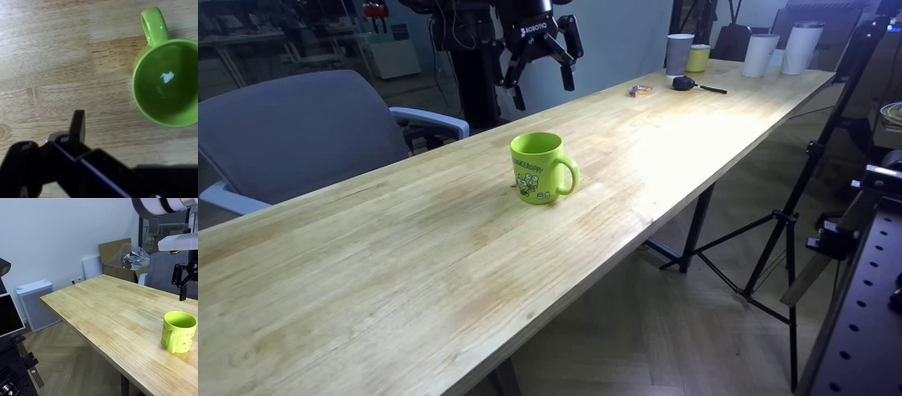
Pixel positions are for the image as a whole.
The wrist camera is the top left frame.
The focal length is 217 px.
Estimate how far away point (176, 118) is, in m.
0.229
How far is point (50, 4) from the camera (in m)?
0.296
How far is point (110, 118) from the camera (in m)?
0.325
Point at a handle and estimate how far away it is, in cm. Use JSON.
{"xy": [155, 26], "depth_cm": 20.9}
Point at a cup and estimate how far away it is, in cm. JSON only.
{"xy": [174, 85], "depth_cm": 29.4}
